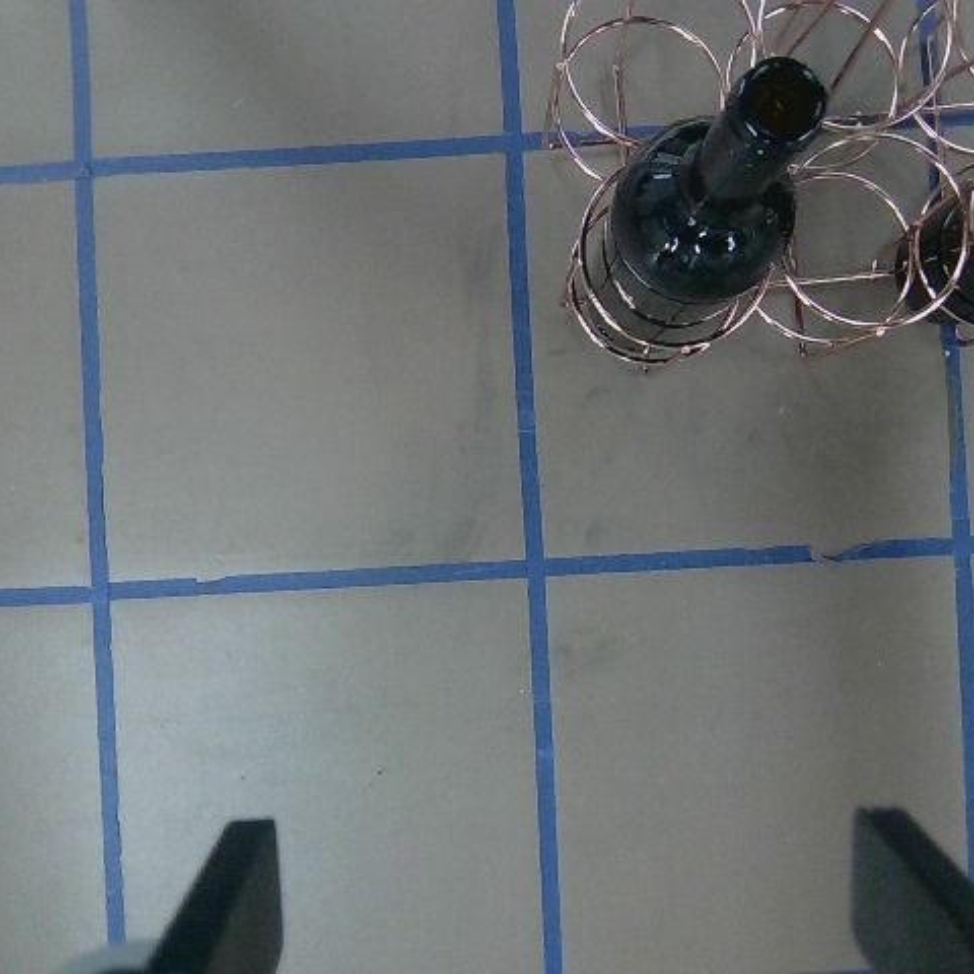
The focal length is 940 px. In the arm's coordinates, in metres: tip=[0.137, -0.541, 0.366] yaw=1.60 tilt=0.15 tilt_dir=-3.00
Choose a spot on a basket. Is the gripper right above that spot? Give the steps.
Basket: at (810, 242)
Going straight down, the gripper lands at: (526, 630)
Gap right in the image ≈ 0.161 m
Gap up in the image ≈ 0.212 m
Image right, in the arm's axes = (cos(yaw), sin(yaw)) = (cos(1.60), sin(1.60)) = (-0.029, 1.000)
Image up, in the arm's axes = (-sin(yaw), cos(yaw)) = (-1.000, -0.029)
Move = gap right × image right + gap up × image up = 0.161 × (-0.029, 1.000) + 0.212 × (-1.000, -0.029) = (-0.217, 0.155) m
Goal = tip + move = (0.137, -0.541) + (-0.217, 0.155) = (-0.080, -0.386) m
Length of the move = √((-0.217)² + 0.155²) = 0.267 m
Lined up (within 0.02 m)? 0.267 ≥ 0.02, so no
